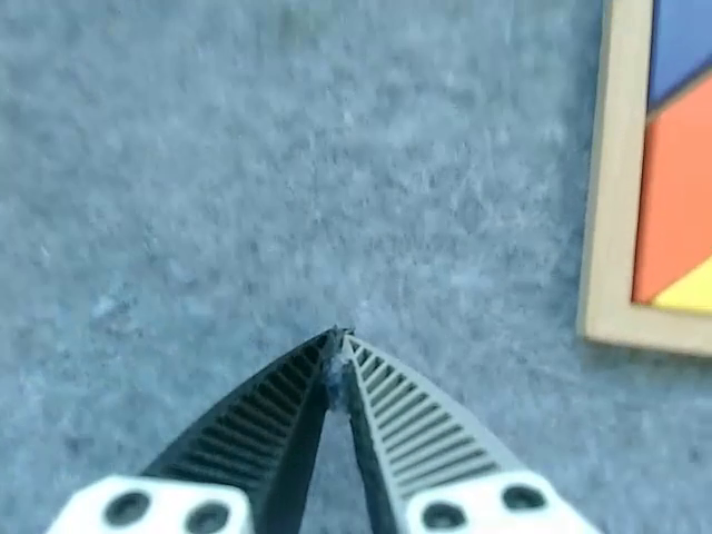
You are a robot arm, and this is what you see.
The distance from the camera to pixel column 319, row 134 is 142mm.
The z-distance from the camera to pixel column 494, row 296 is 131mm.
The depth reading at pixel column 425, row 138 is 138mm.
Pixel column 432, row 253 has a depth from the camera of 134mm.
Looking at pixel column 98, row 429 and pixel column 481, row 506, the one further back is pixel column 98, row 429.
